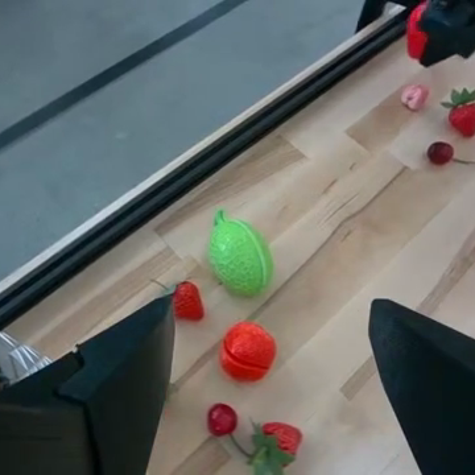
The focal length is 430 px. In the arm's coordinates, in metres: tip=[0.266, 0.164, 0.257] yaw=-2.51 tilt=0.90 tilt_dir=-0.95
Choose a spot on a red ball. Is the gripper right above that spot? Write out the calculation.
Red ball: at (247, 352)
Where the gripper would land: (245, 442)
Gap right in the image ~ 0.001 m
Gap up in the image ~ 0.056 m
Image right, in the arm's axes = (cos(yaw), sin(yaw)) = (cos(-2.51), sin(-2.51)) = (-0.807, -0.590)
Image up, in the arm's axes = (-sin(yaw), cos(yaw)) = (0.590, -0.807)
Move = gap right * image right + gap up * image up = 0.001 * (-0.807, -0.590) + 0.056 * (0.590, -0.807) = (0.032, -0.046) m
Goal = tip + move = (0.266, 0.164) + (0.032, -0.046) = (0.298, 0.118) m
Distance to move = sqrt(0.032**2 + (-0.046)**2) = 0.056 m
Lined up (within 0.02 m)? 0.056 >= 0.02, so no
